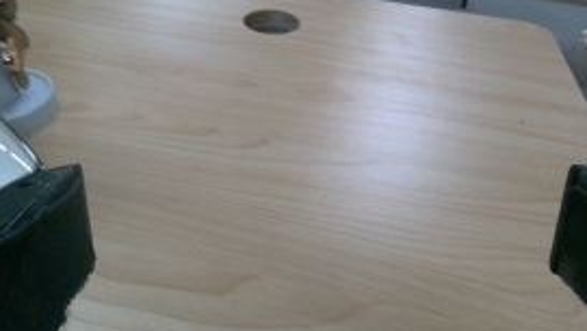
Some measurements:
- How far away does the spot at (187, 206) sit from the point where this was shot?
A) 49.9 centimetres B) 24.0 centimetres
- B) 24.0 centimetres
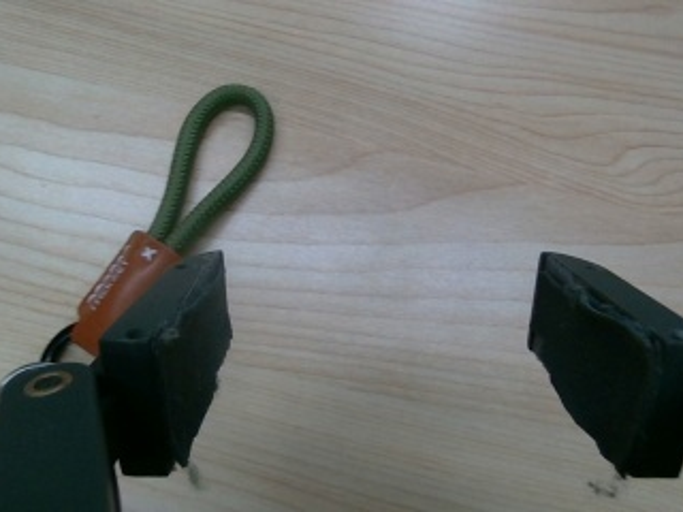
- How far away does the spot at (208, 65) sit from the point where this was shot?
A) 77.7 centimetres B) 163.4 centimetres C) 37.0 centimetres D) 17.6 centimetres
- D) 17.6 centimetres
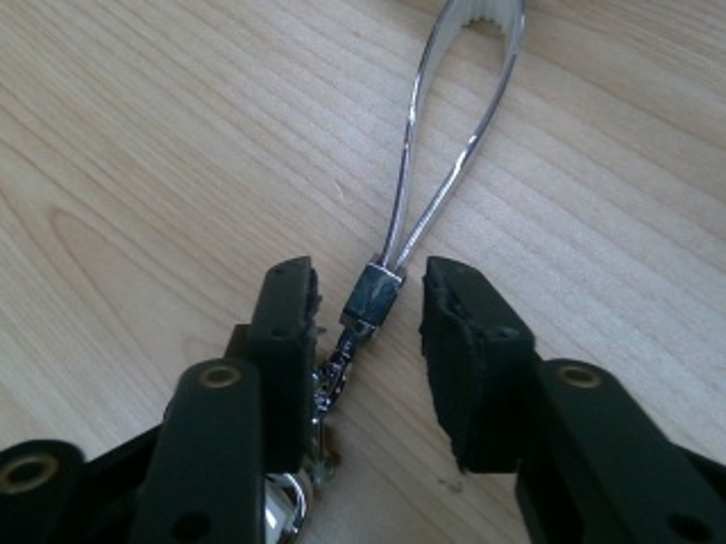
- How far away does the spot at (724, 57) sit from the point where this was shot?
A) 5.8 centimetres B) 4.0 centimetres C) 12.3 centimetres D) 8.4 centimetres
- C) 12.3 centimetres
